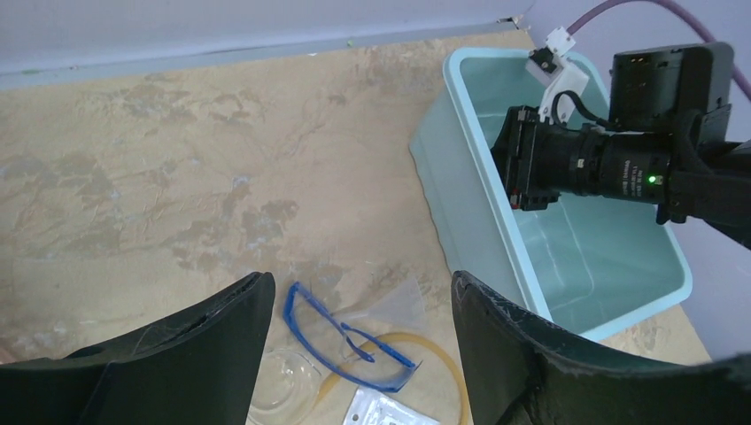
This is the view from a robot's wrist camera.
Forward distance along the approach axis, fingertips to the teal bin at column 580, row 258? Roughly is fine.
205 mm more.
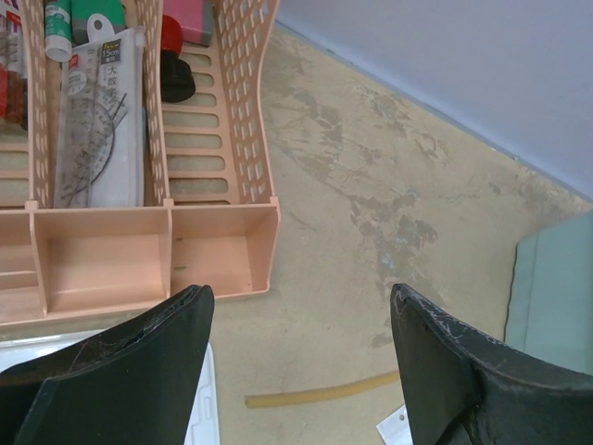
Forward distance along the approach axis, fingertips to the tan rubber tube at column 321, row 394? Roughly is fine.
56 mm more.
